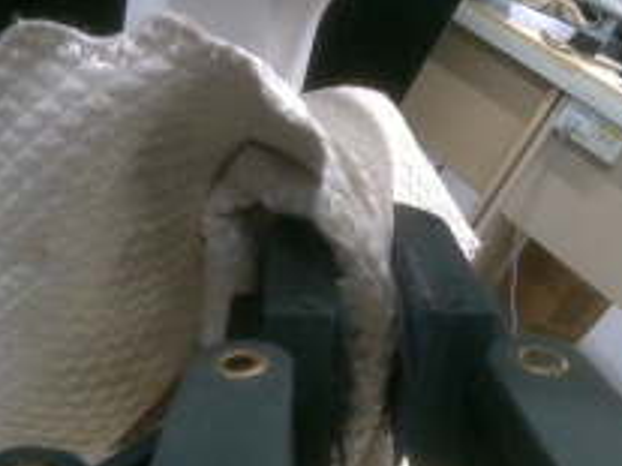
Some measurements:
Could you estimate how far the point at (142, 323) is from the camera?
About 0.09 m.
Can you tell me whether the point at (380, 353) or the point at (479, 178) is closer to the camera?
The point at (380, 353), I think.
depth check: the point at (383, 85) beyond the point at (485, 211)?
Nope.
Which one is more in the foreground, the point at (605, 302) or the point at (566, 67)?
The point at (566, 67) is nearer.
